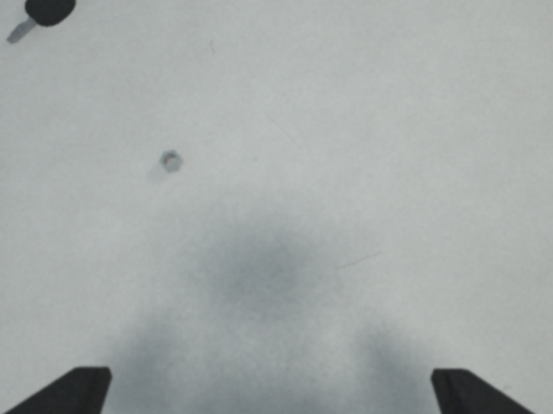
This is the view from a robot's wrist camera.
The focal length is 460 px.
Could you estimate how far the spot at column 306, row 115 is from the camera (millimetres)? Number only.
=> 235
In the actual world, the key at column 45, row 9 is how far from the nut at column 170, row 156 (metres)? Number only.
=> 0.127
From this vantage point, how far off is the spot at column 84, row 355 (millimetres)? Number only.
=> 205
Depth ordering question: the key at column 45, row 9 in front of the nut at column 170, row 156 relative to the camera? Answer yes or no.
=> No.
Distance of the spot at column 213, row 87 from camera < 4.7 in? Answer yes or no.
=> No.
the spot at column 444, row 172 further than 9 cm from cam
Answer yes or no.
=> Yes.
